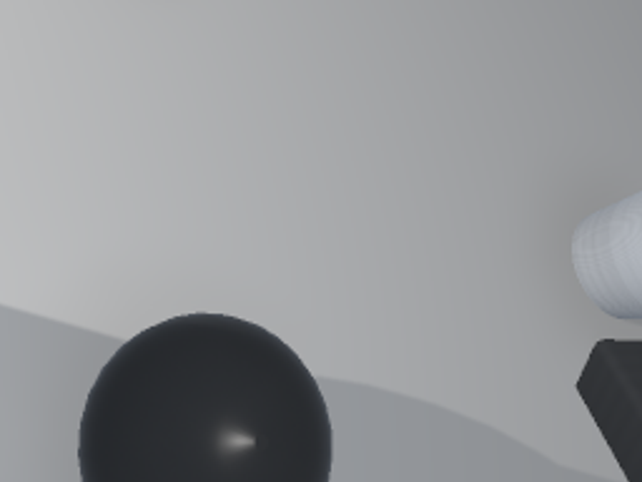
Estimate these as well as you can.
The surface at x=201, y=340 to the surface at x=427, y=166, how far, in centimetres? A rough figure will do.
16

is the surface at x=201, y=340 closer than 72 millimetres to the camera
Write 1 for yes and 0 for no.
0

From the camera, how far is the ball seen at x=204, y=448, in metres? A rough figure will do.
0.16

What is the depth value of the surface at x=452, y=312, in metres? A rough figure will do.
0.30

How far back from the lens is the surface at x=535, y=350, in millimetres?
317

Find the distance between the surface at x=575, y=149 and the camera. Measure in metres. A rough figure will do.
0.36

